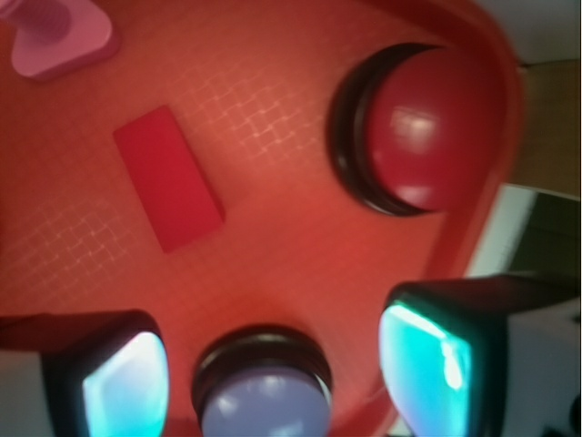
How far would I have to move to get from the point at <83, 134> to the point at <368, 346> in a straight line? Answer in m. 0.200
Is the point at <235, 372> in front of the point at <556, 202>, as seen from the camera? Yes.
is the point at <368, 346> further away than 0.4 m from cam No.
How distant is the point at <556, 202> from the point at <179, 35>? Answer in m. 0.257
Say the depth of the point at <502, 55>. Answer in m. 0.143
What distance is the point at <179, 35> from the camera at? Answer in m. 0.133
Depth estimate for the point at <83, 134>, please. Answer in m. 0.137
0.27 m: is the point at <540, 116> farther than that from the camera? No.
